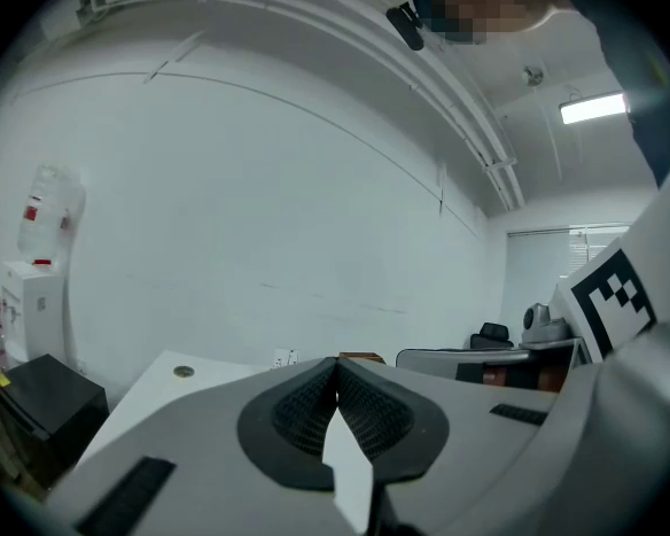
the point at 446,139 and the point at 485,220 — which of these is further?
the point at 485,220

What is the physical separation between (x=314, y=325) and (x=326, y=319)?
2.84 inches

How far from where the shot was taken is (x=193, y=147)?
0.623 metres

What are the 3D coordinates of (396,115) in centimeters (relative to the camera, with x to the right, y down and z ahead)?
(58.4, -146.4, 129.5)

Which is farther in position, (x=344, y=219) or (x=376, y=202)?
(x=376, y=202)

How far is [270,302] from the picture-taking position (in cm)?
80.3

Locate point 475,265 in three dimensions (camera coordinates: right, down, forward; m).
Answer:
(1.774, -0.035, 1.838)

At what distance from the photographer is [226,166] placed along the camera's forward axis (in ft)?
2.323

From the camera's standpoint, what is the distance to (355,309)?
40.15 inches

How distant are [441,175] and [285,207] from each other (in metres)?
1.642

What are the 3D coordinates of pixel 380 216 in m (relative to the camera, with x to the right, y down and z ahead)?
(0.305, -0.349, 1.122)

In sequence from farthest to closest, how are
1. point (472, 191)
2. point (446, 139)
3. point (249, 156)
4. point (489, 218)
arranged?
point (489, 218), point (472, 191), point (446, 139), point (249, 156)

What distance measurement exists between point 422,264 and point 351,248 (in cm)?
68.9

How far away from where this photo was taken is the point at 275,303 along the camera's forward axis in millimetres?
815

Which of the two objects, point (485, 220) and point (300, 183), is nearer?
point (300, 183)

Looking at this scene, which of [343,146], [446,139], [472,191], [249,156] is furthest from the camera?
[472,191]

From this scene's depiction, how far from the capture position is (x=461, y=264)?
64.97 inches

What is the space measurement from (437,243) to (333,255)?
105.9 centimetres

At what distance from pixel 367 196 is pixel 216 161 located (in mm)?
895

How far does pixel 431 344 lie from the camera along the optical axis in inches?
54.95

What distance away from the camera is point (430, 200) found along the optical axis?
4.606 ft

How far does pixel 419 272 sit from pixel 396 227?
41.3 cm

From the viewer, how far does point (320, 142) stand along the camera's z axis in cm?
93.6
